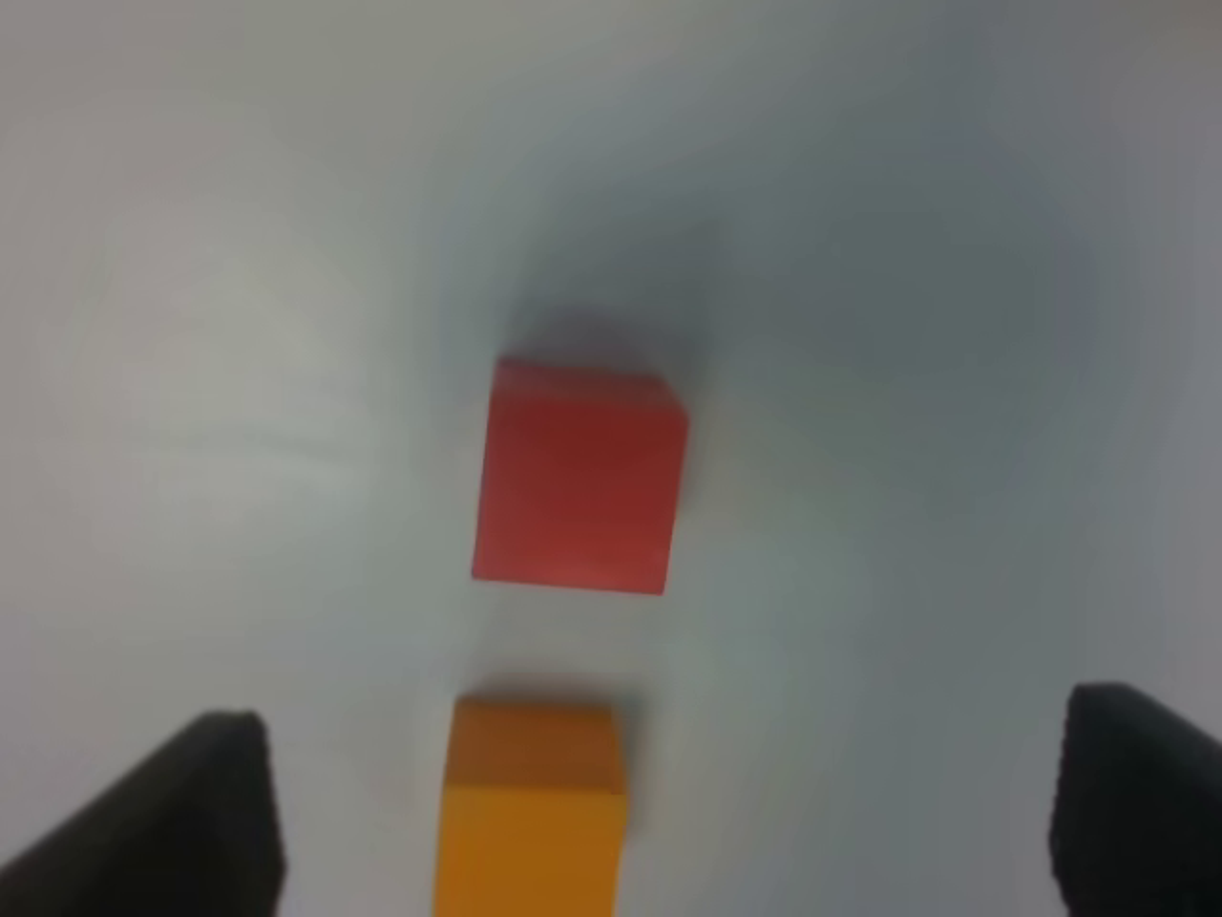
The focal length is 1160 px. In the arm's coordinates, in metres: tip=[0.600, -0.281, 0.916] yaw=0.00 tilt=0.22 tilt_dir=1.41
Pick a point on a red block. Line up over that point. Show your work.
Red block: at (579, 474)
Going straight down, the gripper lands at: (586, 500)
Gap right in the picture ≈ -0.002 m
Gap up in the picture ≈ 0.006 m
Picture right, in the arm's axes = (cos(yaw), sin(yaw)) = (cos(0.00), sin(0.00)) = (1.000, 0.000)
Picture up, in the arm's axes = (-sin(yaw), cos(yaw)) = (0.000, 1.000)
Move = gap right · picture right + gap up · picture up = -0.002 · (1.000, 0.000) + 0.006 · (0.000, 1.000) = (-0.002, 0.006) m
New position = tip + move = (0.600, -0.281) + (-0.002, 0.006) = (0.598, -0.275) m
Length of the move = √((-0.002)² + 0.006²) = 0.006 m
Lined up already (within 0.02 m)? 0.006 < 0.02, so yes
